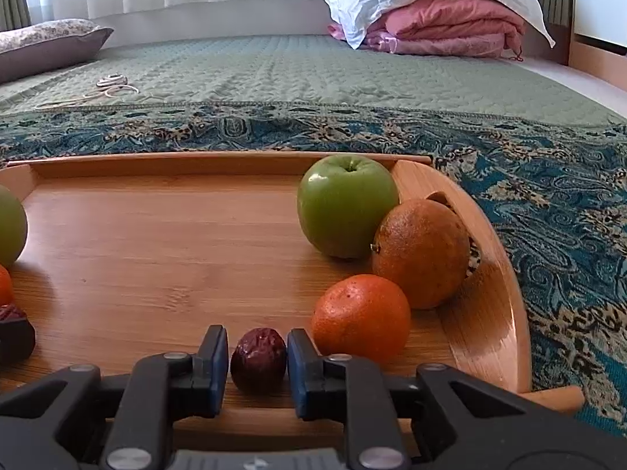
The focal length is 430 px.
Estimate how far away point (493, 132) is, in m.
0.471
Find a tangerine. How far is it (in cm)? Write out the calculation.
Position in the image: (360, 319)
Endpoints: (315, 308), (411, 325)
Apparent size = √((411 − 315)² + (325 − 308)²) = 97 px
Real size ≈ 3.8 cm
Distance from the camera = focal length × real size ÷ apparent size = 430 × 3.8 ÷ 97 = 16.8 cm
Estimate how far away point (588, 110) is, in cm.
61.5
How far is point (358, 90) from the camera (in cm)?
64.3
